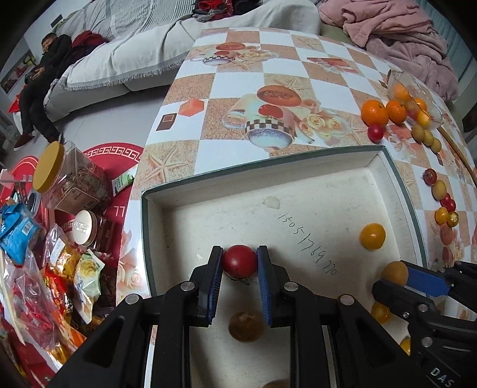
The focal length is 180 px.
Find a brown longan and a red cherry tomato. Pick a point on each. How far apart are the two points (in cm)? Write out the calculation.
Brown longan: at (246, 326), depth ~ 9.6 cm
Red cherry tomato: at (239, 261), depth ~ 10.7 cm
Difference across the image ~ 4.1 cm
Depth difference = 10.7 - 9.6 = 1.1 cm
Straight-line distance = sqrt(difference across the image**2 + depth difference**2) = sqrt(4.1**2 + 1.1**2) = 4.2 cm
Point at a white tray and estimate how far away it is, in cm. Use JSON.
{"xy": [184, 191], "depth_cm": 12.4}
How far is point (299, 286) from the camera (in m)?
0.077
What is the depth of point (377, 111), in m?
0.151
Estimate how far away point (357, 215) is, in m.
0.137
